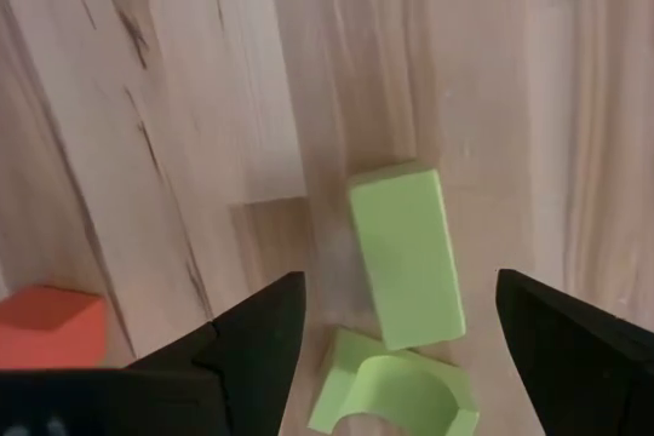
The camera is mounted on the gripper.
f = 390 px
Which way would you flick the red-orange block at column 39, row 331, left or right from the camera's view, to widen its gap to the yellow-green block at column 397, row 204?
Left

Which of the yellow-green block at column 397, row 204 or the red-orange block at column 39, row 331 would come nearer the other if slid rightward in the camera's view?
The red-orange block

